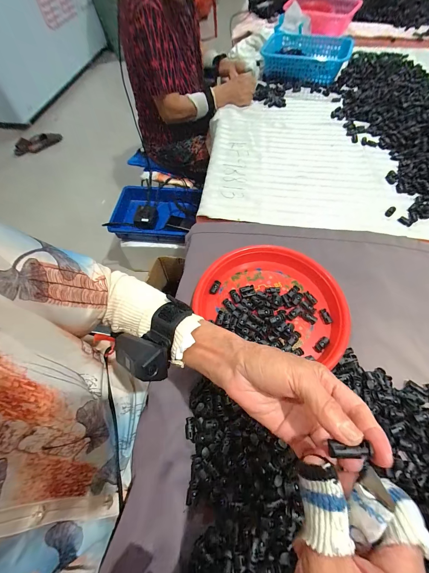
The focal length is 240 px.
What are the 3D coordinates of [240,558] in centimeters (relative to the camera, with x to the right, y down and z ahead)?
(3.0, 31.2, 27.8)

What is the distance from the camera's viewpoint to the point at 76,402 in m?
0.238

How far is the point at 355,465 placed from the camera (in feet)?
0.529

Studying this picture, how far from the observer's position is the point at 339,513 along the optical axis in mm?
140

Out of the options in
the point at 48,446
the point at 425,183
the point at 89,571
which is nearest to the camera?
the point at 48,446

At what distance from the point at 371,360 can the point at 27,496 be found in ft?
1.478

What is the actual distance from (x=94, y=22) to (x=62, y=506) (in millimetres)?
2689

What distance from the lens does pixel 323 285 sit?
43.2cm

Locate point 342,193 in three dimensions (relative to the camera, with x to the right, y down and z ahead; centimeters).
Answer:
(31.1, -22.5, 58.9)

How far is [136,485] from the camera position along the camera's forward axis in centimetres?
29.0

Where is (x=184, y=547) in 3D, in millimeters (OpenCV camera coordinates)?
(-35, 308, 286)

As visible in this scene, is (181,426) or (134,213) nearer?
(181,426)

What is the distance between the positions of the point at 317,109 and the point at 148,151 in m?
0.645

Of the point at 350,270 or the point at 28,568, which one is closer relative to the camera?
the point at 28,568

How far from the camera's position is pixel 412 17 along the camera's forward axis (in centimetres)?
111.4

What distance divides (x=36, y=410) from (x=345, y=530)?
0.231 metres

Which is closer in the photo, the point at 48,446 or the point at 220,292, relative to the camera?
the point at 48,446

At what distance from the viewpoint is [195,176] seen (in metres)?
0.986

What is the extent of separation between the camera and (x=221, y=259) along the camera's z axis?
0.463 meters

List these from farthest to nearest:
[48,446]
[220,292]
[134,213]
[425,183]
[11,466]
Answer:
1. [134,213]
2. [425,183]
3. [220,292]
4. [48,446]
5. [11,466]

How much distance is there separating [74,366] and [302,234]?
470 millimetres

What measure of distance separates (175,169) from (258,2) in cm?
105.9

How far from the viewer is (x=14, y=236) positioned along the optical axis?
0.215 meters
